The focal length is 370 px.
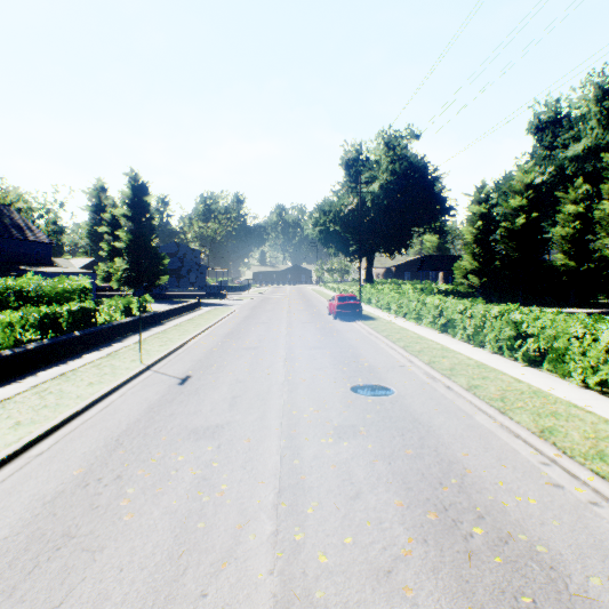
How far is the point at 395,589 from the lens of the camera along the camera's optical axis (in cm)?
358

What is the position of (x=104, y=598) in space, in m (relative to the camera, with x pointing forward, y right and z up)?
(3.40, -1.85, -2.71)

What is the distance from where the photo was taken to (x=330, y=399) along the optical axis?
349 inches

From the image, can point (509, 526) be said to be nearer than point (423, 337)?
Yes

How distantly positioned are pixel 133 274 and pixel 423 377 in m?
42.7

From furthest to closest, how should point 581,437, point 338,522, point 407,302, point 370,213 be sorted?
point 370,213, point 407,302, point 581,437, point 338,522

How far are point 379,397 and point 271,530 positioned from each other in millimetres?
5244

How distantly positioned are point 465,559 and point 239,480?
297 cm

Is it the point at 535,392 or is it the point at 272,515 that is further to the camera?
the point at 535,392

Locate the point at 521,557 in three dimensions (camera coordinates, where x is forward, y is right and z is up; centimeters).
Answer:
(402, 228, -266)

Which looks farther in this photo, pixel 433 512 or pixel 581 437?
pixel 581 437

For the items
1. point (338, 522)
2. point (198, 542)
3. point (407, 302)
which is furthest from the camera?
point (407, 302)

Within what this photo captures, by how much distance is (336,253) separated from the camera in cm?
6471

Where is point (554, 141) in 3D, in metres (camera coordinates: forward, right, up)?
(48.04, 32.45, 21.28)

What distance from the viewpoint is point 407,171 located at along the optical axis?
176 feet

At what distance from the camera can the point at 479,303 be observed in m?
16.2

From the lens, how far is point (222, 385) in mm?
9889

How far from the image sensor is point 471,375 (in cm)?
1067

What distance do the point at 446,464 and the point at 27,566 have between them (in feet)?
18.0

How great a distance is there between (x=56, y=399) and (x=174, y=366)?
3904mm

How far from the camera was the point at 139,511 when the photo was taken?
183 inches

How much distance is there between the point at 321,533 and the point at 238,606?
124 cm

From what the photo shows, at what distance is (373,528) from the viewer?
440cm
